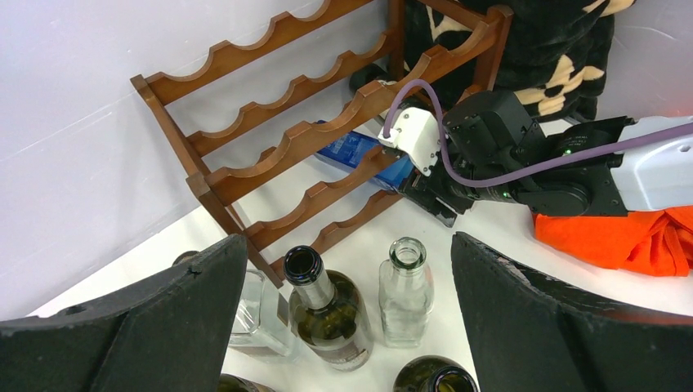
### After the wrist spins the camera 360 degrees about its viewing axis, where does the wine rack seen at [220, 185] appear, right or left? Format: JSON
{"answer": "left"}

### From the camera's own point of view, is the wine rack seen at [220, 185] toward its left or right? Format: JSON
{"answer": "left"}

